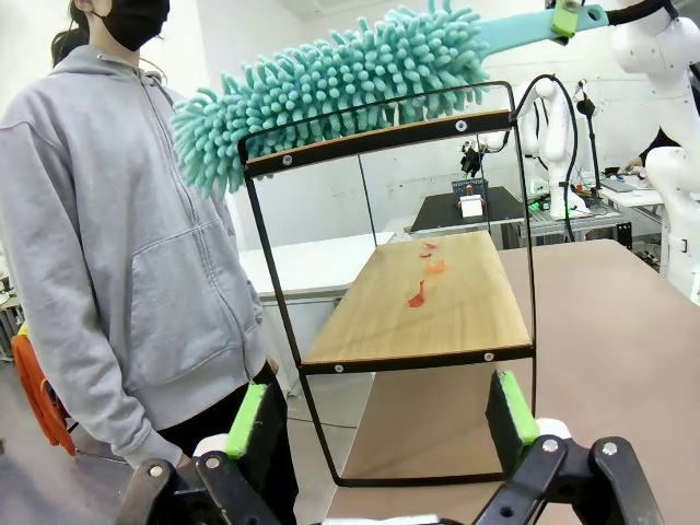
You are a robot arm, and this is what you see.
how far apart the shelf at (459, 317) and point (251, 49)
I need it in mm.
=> Approximately 2435 mm.
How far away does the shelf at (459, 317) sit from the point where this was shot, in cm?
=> Approximately 36.6 cm.
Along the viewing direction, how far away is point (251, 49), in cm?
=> Approximately 219.7 cm.
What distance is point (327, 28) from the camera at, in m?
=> Approximately 3.127 m.
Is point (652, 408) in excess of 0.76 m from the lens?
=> No.
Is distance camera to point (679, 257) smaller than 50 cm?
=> No.
